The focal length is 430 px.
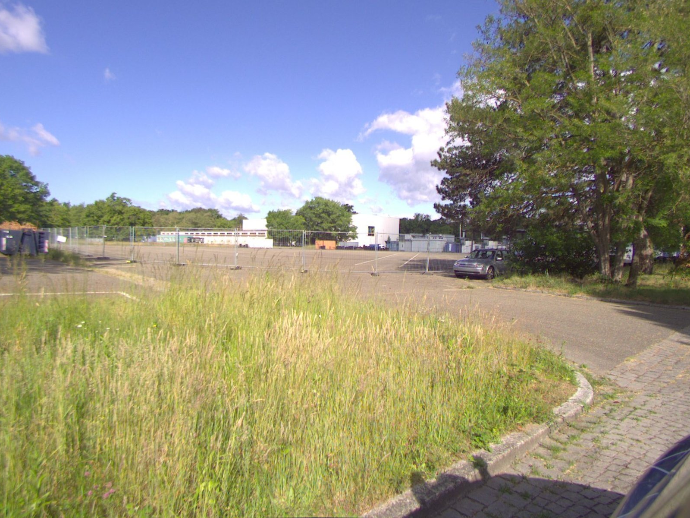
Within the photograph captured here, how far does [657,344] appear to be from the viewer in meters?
7.48

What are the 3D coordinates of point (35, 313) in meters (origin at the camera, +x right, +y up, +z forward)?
(-3.53, -0.60, 4.69)

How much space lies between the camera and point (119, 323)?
15.9 feet

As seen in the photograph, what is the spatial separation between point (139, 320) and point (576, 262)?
58.6ft

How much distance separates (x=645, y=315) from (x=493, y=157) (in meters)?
16.0

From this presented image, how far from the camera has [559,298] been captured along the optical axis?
13301 mm

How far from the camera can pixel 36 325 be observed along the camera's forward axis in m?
4.26

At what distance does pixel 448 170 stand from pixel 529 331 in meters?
17.7

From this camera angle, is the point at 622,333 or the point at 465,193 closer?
the point at 622,333

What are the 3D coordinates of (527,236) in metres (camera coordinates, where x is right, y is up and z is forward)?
(7.70, 0.91, 18.62)

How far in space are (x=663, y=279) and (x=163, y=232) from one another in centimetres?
2388

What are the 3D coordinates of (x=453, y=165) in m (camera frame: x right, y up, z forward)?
(6.36, 5.32, 25.51)

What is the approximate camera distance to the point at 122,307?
5.27m

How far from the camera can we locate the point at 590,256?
1811 centimetres

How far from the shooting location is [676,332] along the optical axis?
874 centimetres

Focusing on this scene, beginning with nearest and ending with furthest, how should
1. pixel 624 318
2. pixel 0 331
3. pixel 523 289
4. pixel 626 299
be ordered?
pixel 0 331
pixel 624 318
pixel 626 299
pixel 523 289

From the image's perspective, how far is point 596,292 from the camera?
14.6m

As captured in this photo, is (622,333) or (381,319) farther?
(622,333)

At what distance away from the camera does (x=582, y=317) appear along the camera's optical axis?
31.9 feet

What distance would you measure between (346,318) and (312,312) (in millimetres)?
1040

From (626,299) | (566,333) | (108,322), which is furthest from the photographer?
(626,299)

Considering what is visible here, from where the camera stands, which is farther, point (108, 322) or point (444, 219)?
point (444, 219)

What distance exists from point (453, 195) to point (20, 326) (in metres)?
23.5
